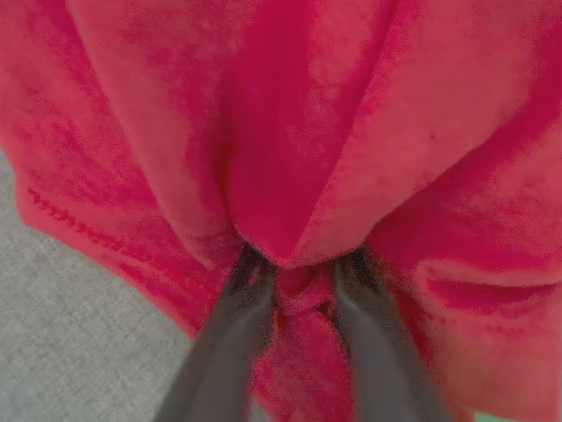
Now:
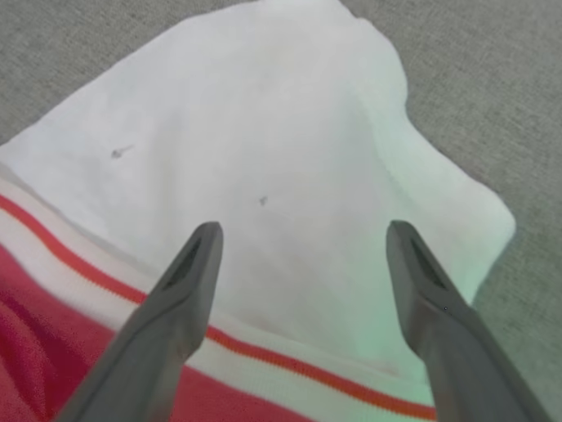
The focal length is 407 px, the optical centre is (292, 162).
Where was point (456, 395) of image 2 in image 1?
on the gripper
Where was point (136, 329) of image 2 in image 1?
on the gripper
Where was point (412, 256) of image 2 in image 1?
on the gripper
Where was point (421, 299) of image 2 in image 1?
on the gripper
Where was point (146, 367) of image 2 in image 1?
on the gripper
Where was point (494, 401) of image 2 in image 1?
on the gripper
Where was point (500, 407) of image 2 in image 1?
on the gripper
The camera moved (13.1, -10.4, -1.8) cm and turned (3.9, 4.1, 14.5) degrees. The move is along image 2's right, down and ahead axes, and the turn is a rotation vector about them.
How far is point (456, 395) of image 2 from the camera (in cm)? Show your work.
In image 1: it moves with the camera, so can't triangulate
Depth by eye: about 6.3 cm
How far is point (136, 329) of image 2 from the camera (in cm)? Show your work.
In image 1: it moves with the camera, so can't triangulate
Depth by eye: about 7.7 cm
